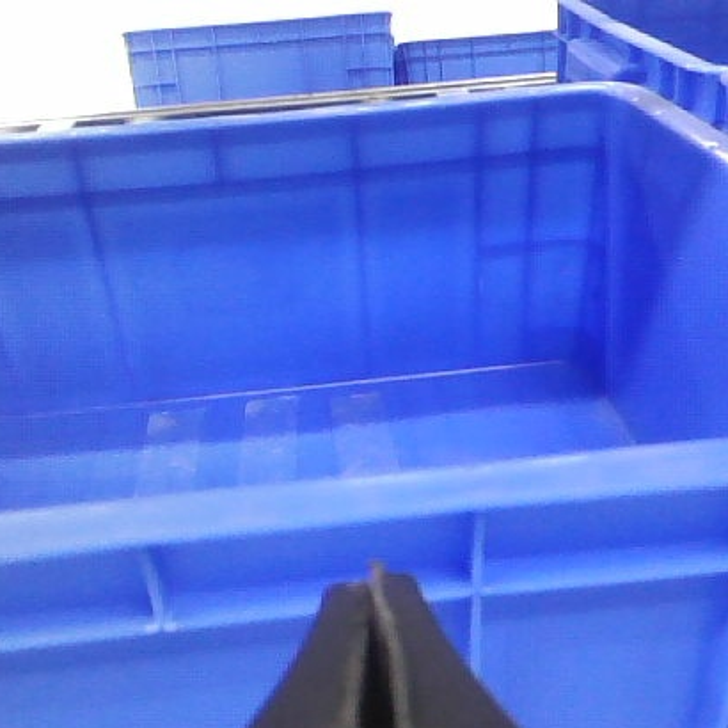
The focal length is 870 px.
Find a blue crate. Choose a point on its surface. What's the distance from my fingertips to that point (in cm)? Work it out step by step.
Where the fingertips would meet: at (377, 645), depth ≈ 11.7 cm
Blue crate: at (338, 52), depth ≈ 141.1 cm
Ahead = object depth - fingertip depth = 141.1 - 11.7 = 129.4 cm
Right of the fingertips ≈ -3.0 cm
Down from the fingertips ≈ -59.9 cm
Distance = √(ahead² + right² + down²) = √(129.4² + (-3.0)² + (-59.9)²) = 142.6 cm
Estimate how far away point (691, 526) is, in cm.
19.1
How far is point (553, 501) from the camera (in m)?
0.177
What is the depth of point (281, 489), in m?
0.179
